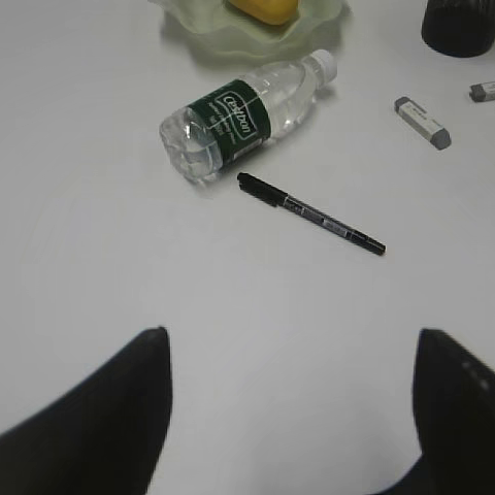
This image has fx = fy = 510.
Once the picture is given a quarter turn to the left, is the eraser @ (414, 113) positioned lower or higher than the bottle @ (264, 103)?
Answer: higher
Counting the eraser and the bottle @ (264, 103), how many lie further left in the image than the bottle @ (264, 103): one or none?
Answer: none
